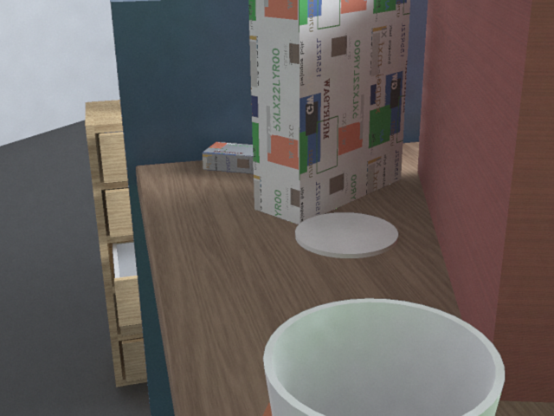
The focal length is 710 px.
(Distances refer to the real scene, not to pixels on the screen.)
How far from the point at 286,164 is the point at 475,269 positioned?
0.23 metres

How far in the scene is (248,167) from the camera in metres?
0.77

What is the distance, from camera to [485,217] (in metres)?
0.41

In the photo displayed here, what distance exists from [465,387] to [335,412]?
5.8cm

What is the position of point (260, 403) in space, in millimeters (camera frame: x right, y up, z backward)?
(-10, -111, -403)

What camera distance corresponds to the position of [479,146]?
1.430 ft

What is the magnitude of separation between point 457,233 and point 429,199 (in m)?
0.16

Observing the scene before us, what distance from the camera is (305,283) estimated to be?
1.756 ft

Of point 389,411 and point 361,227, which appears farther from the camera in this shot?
point 361,227

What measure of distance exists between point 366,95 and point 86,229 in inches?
77.67

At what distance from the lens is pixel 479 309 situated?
42.7cm

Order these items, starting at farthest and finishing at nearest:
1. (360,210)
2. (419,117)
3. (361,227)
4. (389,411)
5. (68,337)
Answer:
(68,337) → (419,117) → (360,210) → (361,227) → (389,411)

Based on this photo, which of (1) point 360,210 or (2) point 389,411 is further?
(1) point 360,210

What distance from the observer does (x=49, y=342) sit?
1.81 meters

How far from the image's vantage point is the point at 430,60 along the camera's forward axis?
67.6cm

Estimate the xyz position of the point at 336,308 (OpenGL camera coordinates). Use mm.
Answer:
(24, -41, -290)

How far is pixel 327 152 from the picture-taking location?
2.107 ft
